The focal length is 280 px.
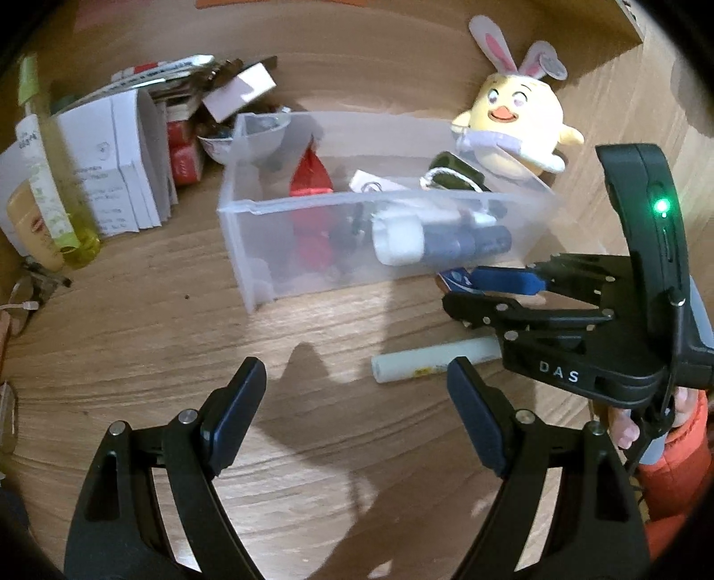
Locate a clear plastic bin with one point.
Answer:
[250, 250]

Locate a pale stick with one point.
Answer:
[433,359]

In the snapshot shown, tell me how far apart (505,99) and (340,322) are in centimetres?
37.7

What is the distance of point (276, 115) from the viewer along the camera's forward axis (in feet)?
0.67

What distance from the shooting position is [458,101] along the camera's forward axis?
35.7 cm

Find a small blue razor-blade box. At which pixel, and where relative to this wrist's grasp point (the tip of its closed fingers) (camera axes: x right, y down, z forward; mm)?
(455, 279), offset (74, -41, 63)

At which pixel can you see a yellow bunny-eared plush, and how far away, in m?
(518,121), 0.272 m

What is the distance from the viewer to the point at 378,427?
128 millimetres

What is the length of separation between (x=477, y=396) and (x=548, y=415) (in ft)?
0.38

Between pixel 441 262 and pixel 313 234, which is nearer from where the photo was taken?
pixel 313 234

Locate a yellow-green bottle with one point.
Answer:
(54, 179)

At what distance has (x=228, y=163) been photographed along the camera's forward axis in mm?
129

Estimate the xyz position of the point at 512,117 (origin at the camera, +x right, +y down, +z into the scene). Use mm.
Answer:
(214, -234, 277)

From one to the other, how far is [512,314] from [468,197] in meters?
0.07

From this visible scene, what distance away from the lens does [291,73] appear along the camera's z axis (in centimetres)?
26.1

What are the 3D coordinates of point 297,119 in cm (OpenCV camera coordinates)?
(-5.4, -15.5, 21.4)

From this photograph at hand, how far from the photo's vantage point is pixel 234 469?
0.338 feet

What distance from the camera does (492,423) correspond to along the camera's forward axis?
0.218ft

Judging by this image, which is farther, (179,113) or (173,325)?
(179,113)

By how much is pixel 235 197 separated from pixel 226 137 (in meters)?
0.17

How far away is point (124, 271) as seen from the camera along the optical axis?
0.545 ft

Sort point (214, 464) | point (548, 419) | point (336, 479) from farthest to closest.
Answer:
point (548, 419) → point (336, 479) → point (214, 464)
